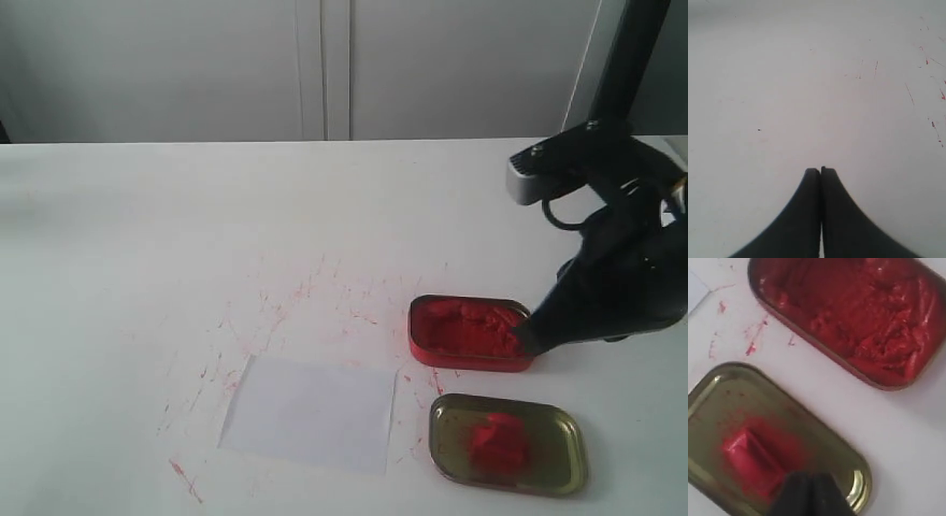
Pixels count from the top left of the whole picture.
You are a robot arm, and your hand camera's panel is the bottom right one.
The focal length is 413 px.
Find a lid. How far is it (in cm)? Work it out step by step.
Pixel: (700, 431)
Edges: (725, 512), (808, 410)
Apparent span = √((808 - 725)² + (512 - 410)²) = 132 px
True span ≈ 8.7 cm
Depth = focal length × true span / apparent span = 413 × 8.7 / 132 = 27.2 cm
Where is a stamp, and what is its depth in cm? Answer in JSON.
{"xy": [751, 454], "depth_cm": 25.3}
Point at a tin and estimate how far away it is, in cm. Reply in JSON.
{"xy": [855, 304], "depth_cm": 28.2}
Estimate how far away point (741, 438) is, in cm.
25.8
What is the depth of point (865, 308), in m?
0.282
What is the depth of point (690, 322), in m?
0.278
